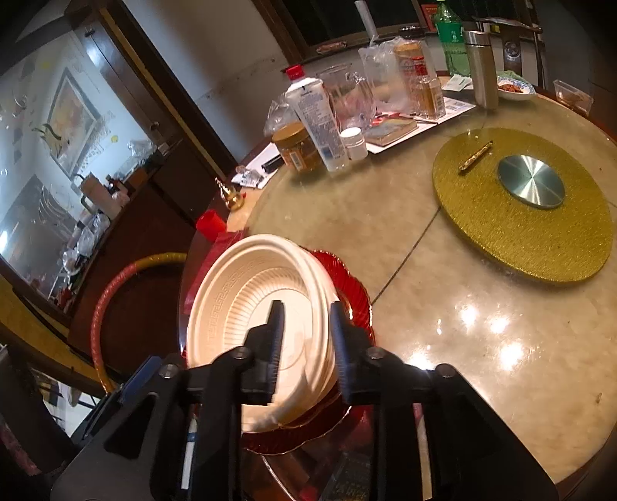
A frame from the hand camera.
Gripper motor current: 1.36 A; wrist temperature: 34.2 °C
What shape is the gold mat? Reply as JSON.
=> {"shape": "round"}
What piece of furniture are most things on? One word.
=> Table
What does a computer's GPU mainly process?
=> Graphics and images
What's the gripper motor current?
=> 1.36 A
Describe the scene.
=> A dark gripper reaches toward pale stacked bowls resting on something red with a wavy rim, at the edge of a large shiny table. A glittery gold mat with a silver disc lies on the table, and bottles, jars and other items are crowded along the far side. A mirror or glass panel in a dark wooden frame is on the left.
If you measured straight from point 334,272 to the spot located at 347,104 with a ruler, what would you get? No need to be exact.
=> Approx. 36cm.
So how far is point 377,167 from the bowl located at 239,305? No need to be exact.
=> Approx. 32cm.
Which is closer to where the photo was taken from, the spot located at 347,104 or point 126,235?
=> The spot located at 347,104.
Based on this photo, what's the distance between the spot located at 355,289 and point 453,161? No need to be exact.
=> Approx. 28cm.
